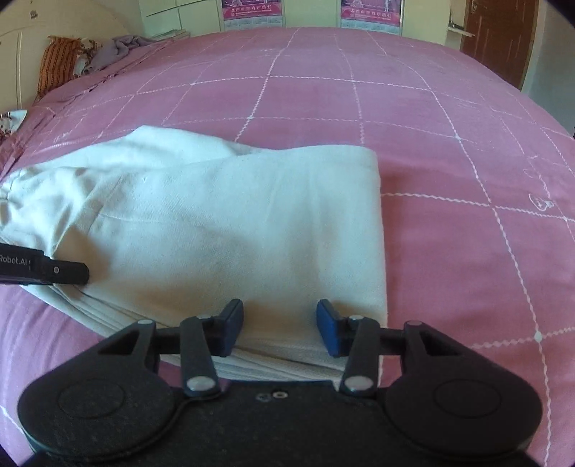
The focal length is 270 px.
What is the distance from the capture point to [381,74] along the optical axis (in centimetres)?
42.2

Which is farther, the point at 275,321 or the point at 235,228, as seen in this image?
the point at 235,228

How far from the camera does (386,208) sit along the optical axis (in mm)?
221

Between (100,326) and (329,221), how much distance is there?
196 mm

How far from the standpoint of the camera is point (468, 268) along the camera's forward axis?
17.8 cm

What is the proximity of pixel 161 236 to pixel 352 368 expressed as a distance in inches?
7.24

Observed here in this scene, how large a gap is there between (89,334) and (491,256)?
13.59 inches

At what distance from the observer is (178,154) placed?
28.1 cm

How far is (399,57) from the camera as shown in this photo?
0.553 m

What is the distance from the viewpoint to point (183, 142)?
11.26 inches

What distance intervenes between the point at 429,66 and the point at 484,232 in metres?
0.569

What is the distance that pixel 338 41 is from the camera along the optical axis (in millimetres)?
679

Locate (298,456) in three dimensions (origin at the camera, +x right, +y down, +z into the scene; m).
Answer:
(0.003, 0.038, 0.037)

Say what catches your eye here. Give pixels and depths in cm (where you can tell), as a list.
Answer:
- brown door (499, 36)
- orange pillow (58, 60)
- bedspread (449, 161): 26.7 cm
- pants (234, 215): 20.8 cm

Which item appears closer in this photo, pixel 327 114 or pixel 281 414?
pixel 281 414

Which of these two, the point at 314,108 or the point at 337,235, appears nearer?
the point at 337,235

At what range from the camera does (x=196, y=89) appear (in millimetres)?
427

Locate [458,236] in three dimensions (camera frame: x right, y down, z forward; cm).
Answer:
(15.4, -0.8, 19.8)
